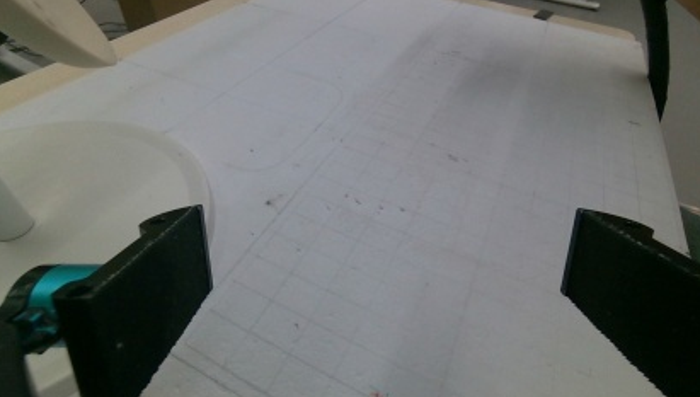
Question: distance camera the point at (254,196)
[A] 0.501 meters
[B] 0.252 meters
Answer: [B] 0.252 meters

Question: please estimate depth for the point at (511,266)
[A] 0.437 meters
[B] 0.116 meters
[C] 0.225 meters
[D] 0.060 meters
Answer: [C] 0.225 meters

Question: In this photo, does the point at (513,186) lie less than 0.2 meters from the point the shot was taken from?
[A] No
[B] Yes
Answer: [A] No

